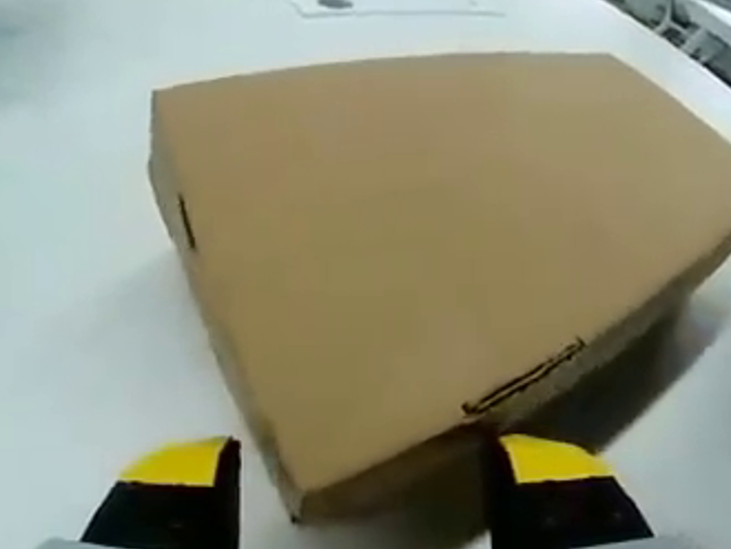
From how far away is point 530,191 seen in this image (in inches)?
5.92

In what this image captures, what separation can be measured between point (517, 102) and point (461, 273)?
0.10 metres

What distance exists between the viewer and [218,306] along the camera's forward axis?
109mm

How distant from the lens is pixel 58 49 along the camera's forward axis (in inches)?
13.53

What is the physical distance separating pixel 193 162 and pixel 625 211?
6.03 inches

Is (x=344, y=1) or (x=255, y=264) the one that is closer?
(x=255, y=264)

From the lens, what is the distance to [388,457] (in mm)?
93

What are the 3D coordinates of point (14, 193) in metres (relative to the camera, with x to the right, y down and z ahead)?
(-0.221, -0.045, 0.231)

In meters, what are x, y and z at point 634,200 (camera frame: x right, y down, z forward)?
(0.106, -0.027, 0.161)

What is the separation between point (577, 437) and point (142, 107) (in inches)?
13.60

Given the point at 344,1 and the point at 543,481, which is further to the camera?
the point at 344,1

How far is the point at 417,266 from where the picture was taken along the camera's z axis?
4.84 inches

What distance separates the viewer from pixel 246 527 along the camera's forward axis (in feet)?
0.51

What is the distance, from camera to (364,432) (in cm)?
9.5

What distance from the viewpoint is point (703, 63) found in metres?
1.74

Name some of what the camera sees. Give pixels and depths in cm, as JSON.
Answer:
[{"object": "shoe box", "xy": [452, 251], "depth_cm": 12.8}]

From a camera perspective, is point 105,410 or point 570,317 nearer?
point 570,317

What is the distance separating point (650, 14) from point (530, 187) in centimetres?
522.7
